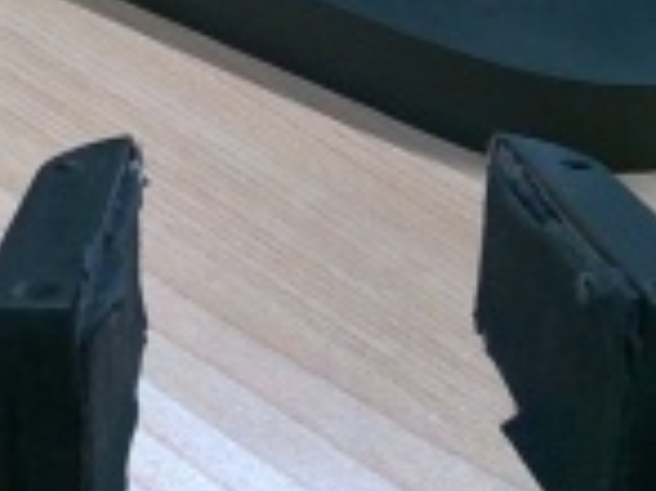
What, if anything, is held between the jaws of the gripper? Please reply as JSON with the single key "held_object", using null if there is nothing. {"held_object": null}
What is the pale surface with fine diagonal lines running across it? A wood-grain surface
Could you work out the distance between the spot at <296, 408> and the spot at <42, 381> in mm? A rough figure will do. Roughly 131 millimeters.
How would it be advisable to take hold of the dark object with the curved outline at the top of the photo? Grasp it by its edge
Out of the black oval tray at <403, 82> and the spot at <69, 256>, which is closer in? The spot at <69, 256>.
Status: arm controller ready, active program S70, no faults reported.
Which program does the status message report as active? The active program is S70.
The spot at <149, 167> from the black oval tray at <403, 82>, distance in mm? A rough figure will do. Roughly 67 millimeters.
